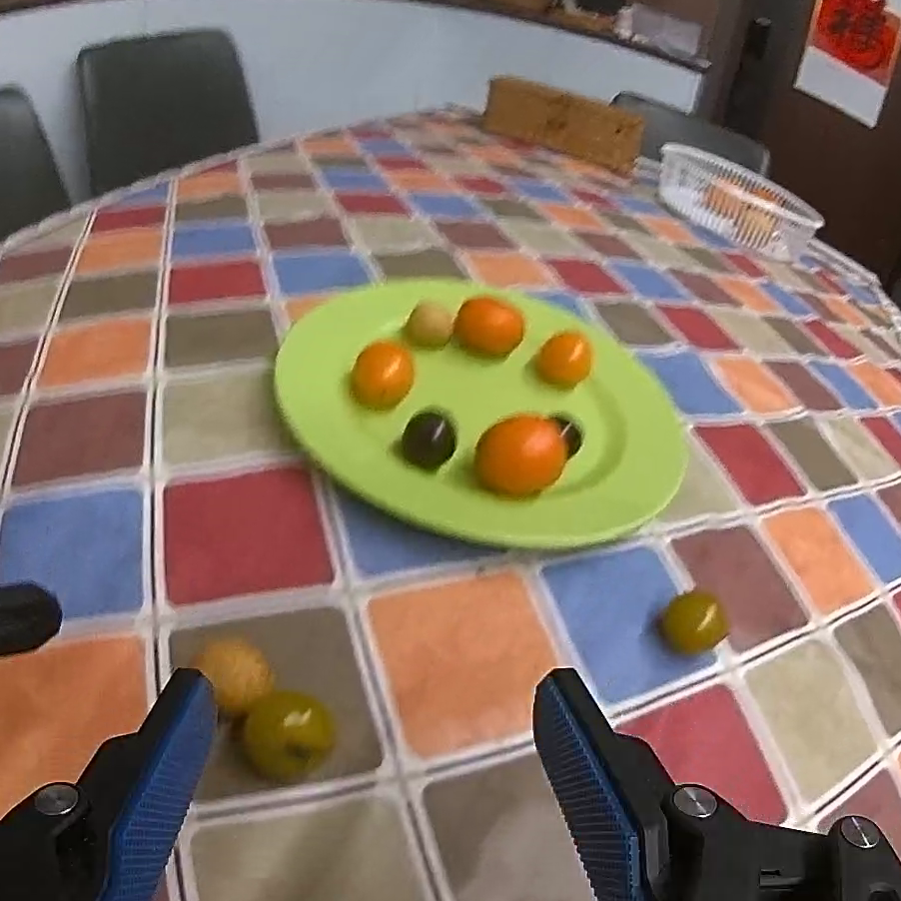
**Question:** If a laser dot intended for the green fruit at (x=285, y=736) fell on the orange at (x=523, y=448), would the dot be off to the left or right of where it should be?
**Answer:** right

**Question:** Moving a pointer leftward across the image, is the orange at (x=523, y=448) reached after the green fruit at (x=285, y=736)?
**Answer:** no

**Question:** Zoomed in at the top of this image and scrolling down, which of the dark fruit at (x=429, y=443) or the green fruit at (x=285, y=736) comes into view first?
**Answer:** the dark fruit

